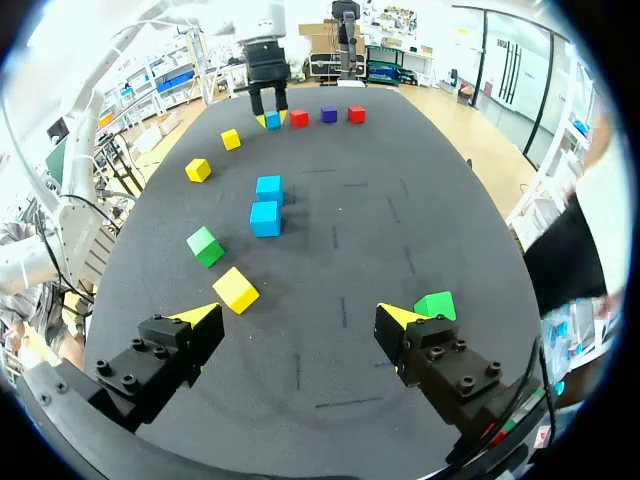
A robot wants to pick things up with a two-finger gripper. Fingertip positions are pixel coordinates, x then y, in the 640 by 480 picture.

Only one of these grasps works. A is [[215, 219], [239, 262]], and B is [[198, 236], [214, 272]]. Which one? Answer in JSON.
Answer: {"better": "B", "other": "slips"}

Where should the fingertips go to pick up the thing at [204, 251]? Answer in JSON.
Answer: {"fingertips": [[193, 263], [225, 237]]}

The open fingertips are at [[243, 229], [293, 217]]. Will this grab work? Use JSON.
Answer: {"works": true}

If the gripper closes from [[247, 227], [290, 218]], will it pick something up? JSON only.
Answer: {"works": true}

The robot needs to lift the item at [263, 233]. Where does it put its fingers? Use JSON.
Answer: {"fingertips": [[248, 225], [289, 222]]}

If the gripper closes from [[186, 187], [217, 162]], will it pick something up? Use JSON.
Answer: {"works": true}

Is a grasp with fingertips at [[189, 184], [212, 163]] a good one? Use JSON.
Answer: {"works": true}

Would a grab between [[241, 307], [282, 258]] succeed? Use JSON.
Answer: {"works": false, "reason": "finger_hits_object"}

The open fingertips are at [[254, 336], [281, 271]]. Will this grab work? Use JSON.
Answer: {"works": false, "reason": "misses"}

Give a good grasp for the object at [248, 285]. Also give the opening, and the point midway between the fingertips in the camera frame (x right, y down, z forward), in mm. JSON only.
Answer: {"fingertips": [[220, 308], [262, 282]], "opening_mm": 53, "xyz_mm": [-66, 64, 202]}

